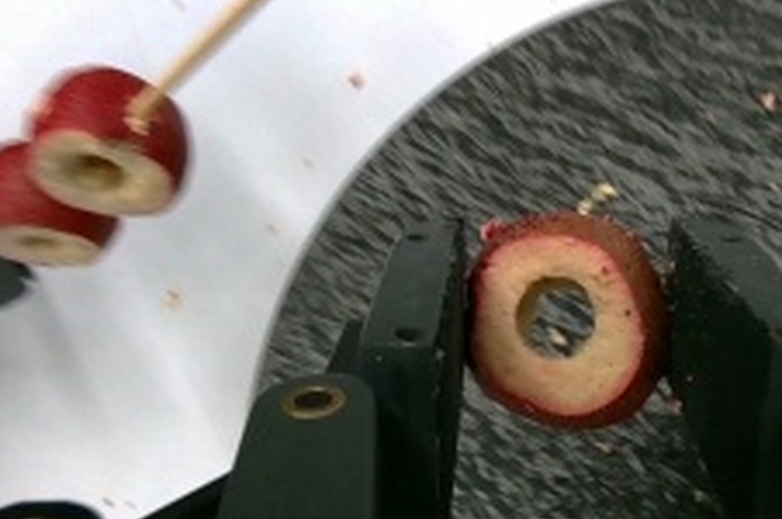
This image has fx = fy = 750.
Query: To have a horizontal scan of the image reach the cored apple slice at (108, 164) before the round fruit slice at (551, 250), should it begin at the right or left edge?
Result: left
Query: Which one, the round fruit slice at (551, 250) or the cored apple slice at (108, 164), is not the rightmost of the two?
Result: the cored apple slice
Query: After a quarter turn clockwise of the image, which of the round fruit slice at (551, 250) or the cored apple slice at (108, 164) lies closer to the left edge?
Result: the round fruit slice
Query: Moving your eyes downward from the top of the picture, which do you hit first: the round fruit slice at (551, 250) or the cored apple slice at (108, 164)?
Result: the cored apple slice
